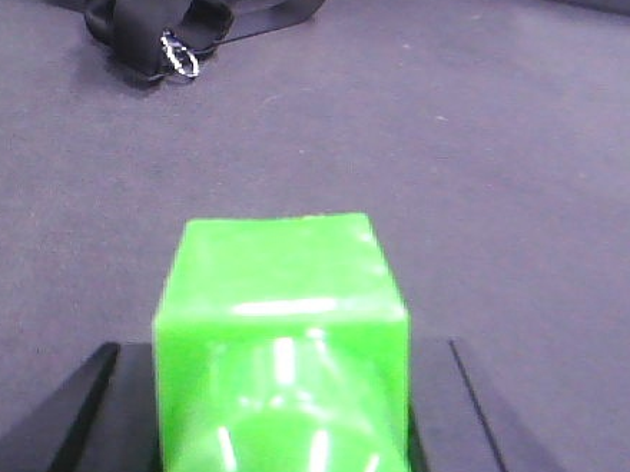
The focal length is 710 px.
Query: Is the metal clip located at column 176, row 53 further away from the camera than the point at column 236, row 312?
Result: Yes
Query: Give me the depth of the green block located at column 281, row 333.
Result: Roughly 0.084 metres
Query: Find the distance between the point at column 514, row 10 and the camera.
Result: Roughly 0.755 metres
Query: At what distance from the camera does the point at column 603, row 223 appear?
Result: Roughly 0.530 metres
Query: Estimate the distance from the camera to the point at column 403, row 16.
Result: Roughly 0.699 metres
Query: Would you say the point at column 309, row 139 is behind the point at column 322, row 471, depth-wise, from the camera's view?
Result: Yes
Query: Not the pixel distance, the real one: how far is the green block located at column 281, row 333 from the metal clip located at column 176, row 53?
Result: Roughly 0.505 metres
